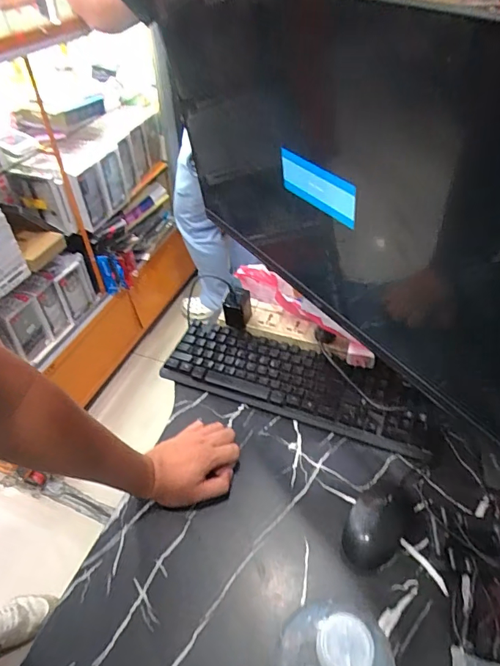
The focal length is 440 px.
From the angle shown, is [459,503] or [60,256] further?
[60,256]

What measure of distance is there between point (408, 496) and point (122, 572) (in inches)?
14.26

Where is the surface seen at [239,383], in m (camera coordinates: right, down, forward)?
(-0.016, 0.078, 0.687)

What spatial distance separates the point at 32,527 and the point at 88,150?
1.171 meters

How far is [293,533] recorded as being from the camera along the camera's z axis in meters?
0.544

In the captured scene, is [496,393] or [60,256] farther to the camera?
[60,256]

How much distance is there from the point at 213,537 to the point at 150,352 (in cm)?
142.4

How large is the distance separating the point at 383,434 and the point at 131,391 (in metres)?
1.428

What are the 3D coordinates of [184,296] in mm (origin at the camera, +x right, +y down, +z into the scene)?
(-310, -172, 2087)

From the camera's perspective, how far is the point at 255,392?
675 mm

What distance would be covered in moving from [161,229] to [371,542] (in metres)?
1.554

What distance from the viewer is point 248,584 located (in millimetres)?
502

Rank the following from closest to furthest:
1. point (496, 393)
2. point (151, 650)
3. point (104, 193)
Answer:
point (151, 650)
point (496, 393)
point (104, 193)

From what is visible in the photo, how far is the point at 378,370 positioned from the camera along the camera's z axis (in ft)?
2.225

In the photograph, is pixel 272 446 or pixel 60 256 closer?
pixel 272 446

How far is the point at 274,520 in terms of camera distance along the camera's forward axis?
21.86 inches

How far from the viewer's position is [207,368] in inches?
27.65

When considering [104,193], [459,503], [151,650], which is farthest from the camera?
[104,193]

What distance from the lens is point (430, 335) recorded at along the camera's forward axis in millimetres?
681

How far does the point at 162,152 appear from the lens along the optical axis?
5.999ft

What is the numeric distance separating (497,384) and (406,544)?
0.261m

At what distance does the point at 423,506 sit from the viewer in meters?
0.562

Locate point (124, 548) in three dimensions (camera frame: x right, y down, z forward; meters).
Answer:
(-0.152, 0.262, 0.537)
